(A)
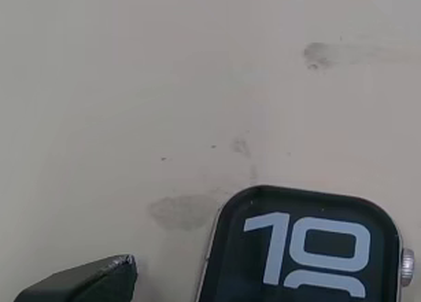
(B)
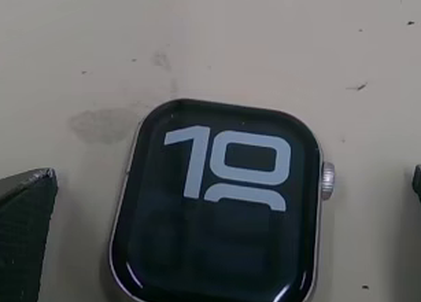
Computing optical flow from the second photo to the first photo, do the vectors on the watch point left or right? right
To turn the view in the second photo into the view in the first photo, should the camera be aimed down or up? up
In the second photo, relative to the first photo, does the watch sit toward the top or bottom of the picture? top
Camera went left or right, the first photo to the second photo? right
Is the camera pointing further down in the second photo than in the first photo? yes
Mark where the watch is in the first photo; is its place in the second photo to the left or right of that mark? left
